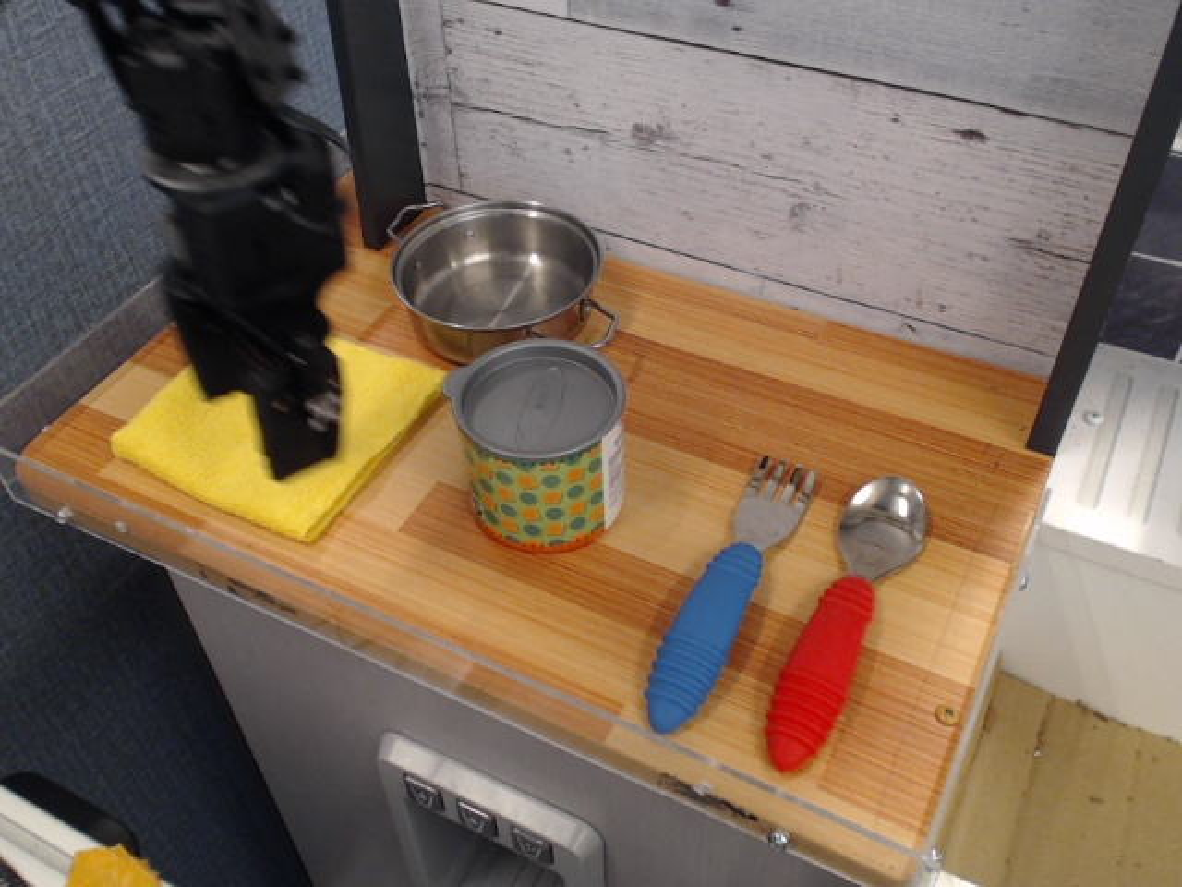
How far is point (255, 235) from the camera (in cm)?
35.4
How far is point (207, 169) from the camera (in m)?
0.332
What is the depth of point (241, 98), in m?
0.330
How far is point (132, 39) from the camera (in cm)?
31.8
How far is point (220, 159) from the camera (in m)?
0.333
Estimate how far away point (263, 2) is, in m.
0.321
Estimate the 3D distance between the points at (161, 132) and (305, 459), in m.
0.119
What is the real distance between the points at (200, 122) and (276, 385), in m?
0.082
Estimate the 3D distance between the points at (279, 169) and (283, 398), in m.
0.072
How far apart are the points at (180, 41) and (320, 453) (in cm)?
14.3
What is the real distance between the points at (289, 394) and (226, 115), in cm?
8.8
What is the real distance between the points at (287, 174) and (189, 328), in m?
0.085
